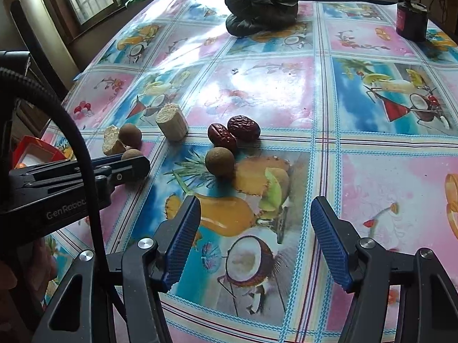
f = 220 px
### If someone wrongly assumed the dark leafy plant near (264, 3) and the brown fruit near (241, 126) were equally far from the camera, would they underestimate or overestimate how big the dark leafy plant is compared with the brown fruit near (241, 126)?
Underestimate.

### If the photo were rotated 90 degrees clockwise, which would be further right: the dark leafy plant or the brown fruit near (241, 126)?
The dark leafy plant.

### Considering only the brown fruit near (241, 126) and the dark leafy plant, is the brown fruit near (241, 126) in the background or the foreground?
The foreground.

